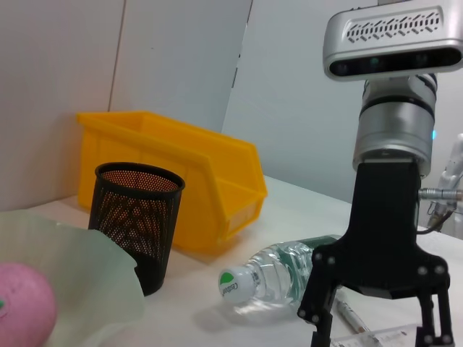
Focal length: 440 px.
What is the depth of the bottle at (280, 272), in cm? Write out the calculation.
Actual span ≈ 5.7 cm
Opposite edges: (276, 244), (285, 303)
Span in pixels = √((285 − 276)² + (303 − 244)²) = 60 px
Distance from the camera = focal length × actual span ÷ span in pixels = 440 × 5.7 ÷ 60 = 41.8 cm
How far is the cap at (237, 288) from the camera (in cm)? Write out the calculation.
Actual span ≈ 3.1 cm
Opposite edges: (233, 266), (240, 302)
Span in pixels = √((240 − 233)² + (302 − 266)²) = 37 px
Distance from the camera = focal length × actual span ÷ span in pixels = 440 × 3.1 ÷ 37 = 36.9 cm
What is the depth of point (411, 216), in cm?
27.9
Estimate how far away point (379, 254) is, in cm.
27.8
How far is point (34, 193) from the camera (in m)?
0.533
